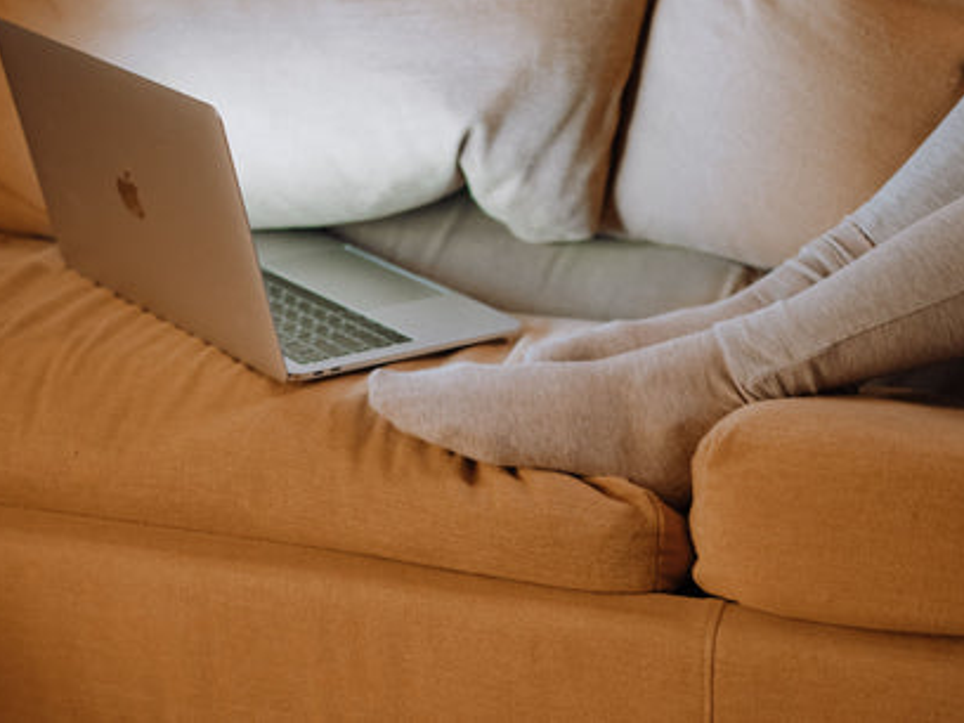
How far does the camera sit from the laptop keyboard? 1.38 metres
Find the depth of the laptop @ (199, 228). 1.25 metres
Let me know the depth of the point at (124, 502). 1.27 metres
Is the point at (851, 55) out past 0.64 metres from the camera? Yes
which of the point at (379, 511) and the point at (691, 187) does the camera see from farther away The point at (691, 187)
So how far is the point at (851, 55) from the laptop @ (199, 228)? 0.49 metres
